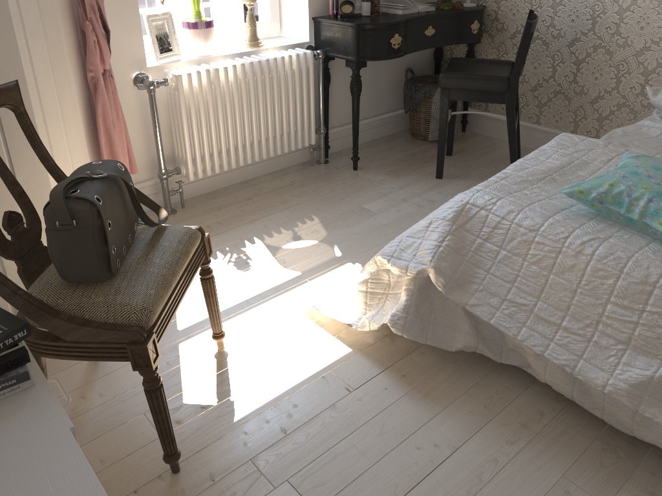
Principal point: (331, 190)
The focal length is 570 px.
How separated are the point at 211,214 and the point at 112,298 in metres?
1.47

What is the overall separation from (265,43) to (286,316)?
167cm

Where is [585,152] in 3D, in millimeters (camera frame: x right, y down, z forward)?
(877, -133, 1967)

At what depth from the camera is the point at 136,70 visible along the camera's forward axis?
257 centimetres

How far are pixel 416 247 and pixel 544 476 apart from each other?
0.70m

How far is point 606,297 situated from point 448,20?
224cm

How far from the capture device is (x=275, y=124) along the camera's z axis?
2997 millimetres

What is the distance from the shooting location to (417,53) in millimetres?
3784

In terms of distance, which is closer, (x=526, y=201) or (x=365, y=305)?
(x=526, y=201)

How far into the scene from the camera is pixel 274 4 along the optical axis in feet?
10.6

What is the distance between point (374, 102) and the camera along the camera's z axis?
3657mm

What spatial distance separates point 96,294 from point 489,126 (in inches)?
117

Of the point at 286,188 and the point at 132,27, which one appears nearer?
the point at 132,27

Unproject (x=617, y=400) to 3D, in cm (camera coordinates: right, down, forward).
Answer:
(69, 50, 137)

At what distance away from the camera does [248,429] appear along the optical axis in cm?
157

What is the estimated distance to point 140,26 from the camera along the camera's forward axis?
252 centimetres

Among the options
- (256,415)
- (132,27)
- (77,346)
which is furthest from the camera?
(132,27)

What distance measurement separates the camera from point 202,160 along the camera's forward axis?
280cm

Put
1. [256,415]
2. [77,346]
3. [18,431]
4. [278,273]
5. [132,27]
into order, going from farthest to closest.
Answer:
[132,27] > [278,273] > [256,415] > [77,346] > [18,431]

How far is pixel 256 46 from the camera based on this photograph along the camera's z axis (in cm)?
298

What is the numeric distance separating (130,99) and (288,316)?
128 cm

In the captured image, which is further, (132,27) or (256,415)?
(132,27)

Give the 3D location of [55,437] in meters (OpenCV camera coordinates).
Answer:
(-0.48, 0.43, 1.00)
